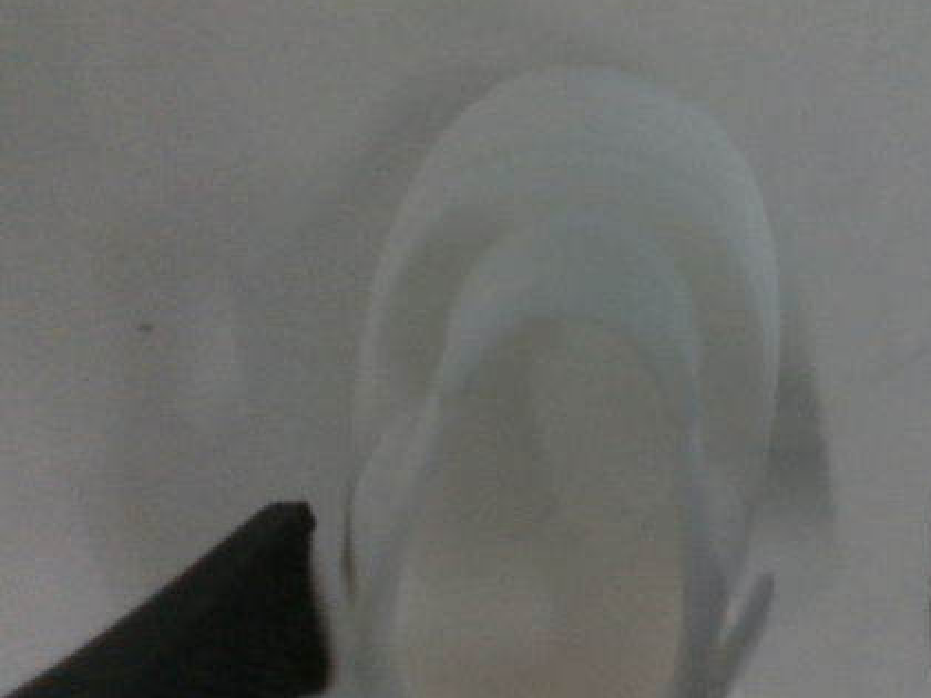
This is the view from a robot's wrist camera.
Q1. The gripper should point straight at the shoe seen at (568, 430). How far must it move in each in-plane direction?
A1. 1.0 centimetres left, 0.7 centimetres up

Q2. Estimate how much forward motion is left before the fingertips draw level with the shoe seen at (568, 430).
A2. ~2.0 centimetres

